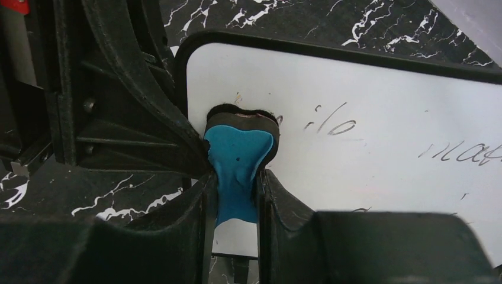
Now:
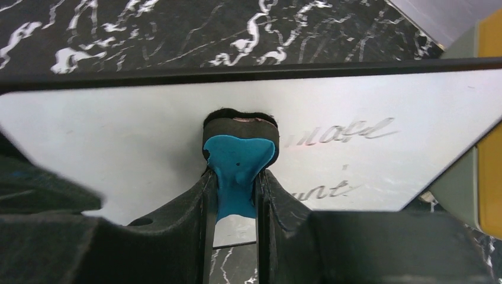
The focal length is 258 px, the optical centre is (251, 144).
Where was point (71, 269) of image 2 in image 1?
on the gripper
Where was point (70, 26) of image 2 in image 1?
[182, 28]
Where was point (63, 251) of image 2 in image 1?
on the gripper
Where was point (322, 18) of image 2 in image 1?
[409, 52]
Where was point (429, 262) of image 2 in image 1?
on the gripper
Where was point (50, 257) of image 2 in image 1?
on the gripper
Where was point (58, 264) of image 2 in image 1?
on the gripper
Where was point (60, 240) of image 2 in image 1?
on the gripper
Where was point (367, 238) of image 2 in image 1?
on the gripper
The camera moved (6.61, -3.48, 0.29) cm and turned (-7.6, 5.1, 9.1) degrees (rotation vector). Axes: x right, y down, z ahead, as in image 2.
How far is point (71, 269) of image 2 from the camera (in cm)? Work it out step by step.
Match in image 1: it moves with the camera, so can't triangulate
Estimated depth ≈ 3.0 cm
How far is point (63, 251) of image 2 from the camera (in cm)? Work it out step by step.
Match in image 1: it moves with the camera, so can't triangulate
Estimated depth ≈ 3.1 cm
